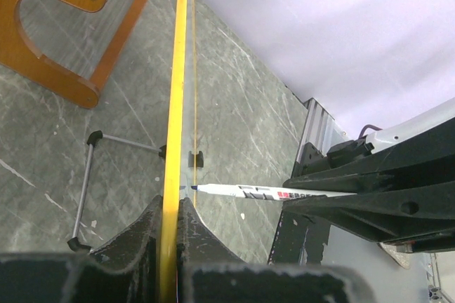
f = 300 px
(1) How far forward until the jaws are level with the marker at (243, 191) in millimetres?
Solution: 49
(2) Test item: indicate whether the marker at (243, 191) is located left or right of the gripper.
Solution: right
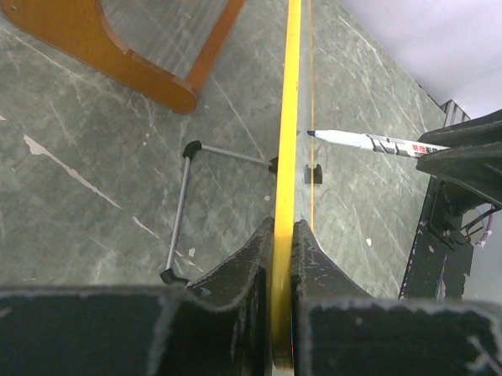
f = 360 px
(3) How far forward until the jaws are level with the marker in millimetres?
Solution: 80
(4) Test item: indicate whether the marker is located left or right of the gripper.
Solution: right
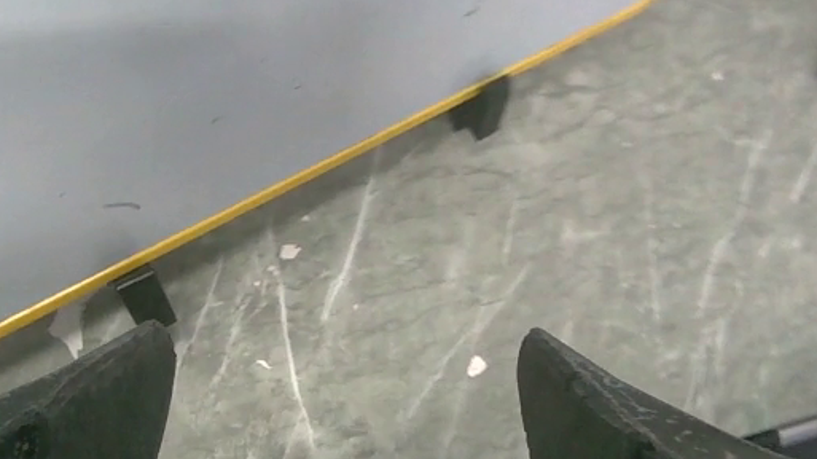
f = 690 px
(5) How far forward until the jaws are level with the whiteboard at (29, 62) in millimetres?
Solution: 36
(6) Test item: indicate whether the whiteboard is located left or right of the gripper.
Solution: left
